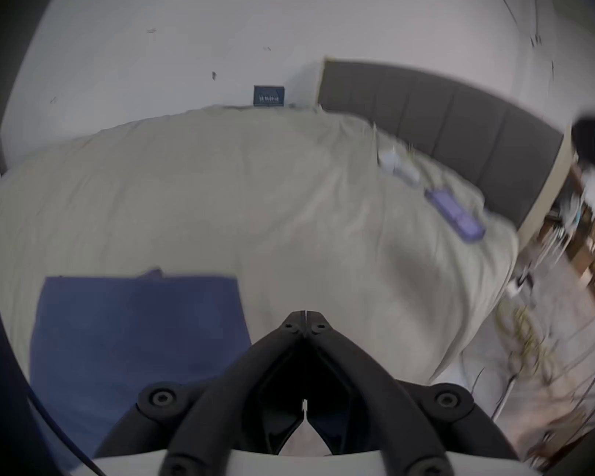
the spot at (370, 68) distance from viewpoint	62.0 centimeters
3D dist the spot at (179, 210) to the spot at (246, 89)	97.7 centimeters
further back: the spot at (408, 266) or the spot at (252, 124)	the spot at (252, 124)
measured depth of the spot at (185, 311)	17.7 centimeters
depth to the spot at (179, 210)	27.5 centimeters
